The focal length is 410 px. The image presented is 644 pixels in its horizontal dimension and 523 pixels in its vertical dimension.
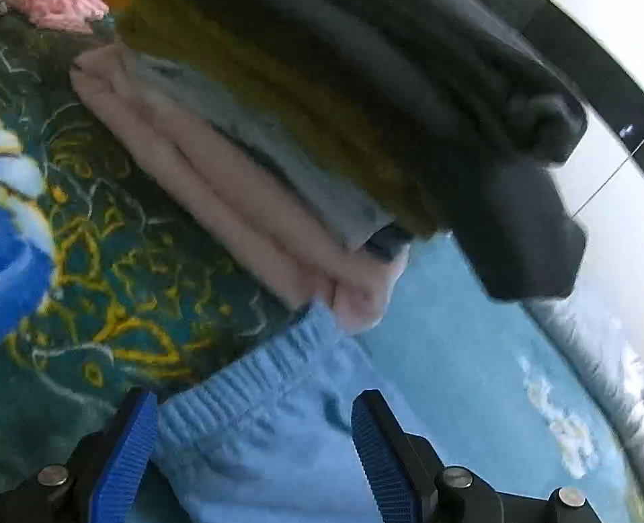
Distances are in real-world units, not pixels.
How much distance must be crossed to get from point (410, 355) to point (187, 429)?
0.225 meters

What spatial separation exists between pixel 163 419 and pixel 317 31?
186 millimetres

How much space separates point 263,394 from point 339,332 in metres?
0.054

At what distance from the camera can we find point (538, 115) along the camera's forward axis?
6.69 inches

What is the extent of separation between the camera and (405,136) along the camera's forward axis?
19.3 centimetres

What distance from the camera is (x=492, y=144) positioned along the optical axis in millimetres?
191

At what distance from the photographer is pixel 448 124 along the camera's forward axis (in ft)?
0.620

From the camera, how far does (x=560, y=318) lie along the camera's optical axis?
61.7cm

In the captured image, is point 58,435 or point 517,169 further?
point 517,169

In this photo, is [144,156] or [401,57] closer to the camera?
[401,57]

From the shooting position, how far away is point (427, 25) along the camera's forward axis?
0.182m

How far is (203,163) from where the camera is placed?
0.250 m

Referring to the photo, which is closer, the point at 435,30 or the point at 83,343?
the point at 83,343

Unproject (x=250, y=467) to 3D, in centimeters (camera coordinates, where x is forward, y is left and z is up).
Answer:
(13.6, 2.4, -7.5)

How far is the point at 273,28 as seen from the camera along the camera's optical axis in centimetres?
18.7

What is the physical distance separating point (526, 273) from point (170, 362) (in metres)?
0.186

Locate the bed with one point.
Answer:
(466, 351)

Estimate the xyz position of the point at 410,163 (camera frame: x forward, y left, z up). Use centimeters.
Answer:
(20.1, -4.5, 4.9)
